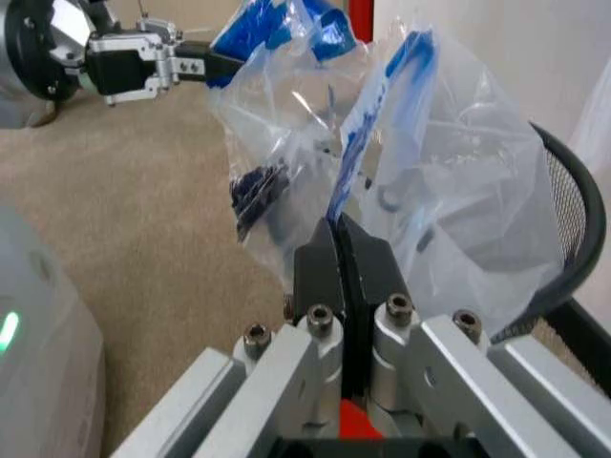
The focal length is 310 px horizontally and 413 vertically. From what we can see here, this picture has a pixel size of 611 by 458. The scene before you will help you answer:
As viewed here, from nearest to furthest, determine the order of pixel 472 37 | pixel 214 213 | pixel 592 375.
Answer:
1. pixel 592 375
2. pixel 472 37
3. pixel 214 213

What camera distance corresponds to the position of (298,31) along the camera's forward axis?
10.48 inches

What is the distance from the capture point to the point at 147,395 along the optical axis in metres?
0.440

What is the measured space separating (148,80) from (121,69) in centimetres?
2.1

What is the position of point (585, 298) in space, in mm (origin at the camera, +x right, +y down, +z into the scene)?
(372, 66, 398)

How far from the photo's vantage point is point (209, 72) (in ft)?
0.883

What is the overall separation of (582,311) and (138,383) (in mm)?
621

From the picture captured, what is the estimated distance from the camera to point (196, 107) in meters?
1.139

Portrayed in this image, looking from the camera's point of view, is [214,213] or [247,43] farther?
[214,213]

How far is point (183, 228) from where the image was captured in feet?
2.245

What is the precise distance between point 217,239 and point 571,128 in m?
0.591

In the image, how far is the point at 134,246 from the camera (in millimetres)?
664

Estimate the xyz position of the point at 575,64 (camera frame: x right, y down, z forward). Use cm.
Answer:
(33.3, -15.3, 37.1)

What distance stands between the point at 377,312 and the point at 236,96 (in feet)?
0.695

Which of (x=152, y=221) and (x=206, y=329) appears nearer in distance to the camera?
(x=206, y=329)

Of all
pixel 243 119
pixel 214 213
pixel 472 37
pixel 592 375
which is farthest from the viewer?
pixel 214 213

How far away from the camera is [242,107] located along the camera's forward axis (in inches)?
9.92

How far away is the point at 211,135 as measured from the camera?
0.964m

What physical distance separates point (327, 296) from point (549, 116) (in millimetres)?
472

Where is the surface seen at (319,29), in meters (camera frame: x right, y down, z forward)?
(0.015, -0.133, 0.270)

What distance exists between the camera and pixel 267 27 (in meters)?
0.263

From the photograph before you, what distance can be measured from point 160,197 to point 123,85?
21.81 inches

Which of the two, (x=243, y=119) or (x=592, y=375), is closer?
(x=243, y=119)
